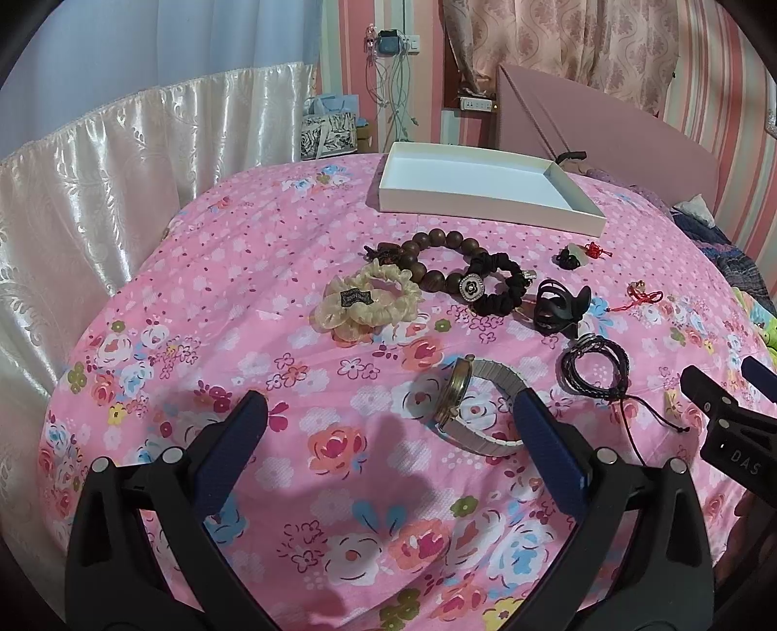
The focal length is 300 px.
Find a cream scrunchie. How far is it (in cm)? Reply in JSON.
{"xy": [387, 309], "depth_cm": 23.8}
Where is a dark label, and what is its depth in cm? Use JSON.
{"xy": [349, 296], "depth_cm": 24.6}
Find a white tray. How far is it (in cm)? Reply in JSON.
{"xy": [451, 180], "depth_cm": 45.8}
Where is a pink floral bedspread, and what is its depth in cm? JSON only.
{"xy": [354, 520], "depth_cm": 13.9}
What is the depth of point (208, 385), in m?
0.192
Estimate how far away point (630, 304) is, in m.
0.258
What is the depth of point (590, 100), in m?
0.931
